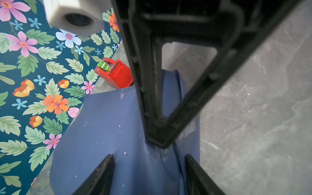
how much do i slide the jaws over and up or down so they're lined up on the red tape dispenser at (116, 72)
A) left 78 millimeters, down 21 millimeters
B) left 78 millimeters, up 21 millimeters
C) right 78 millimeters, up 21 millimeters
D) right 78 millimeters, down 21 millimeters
B
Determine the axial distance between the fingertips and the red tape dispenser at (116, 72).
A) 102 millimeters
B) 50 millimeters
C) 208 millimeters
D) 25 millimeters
C
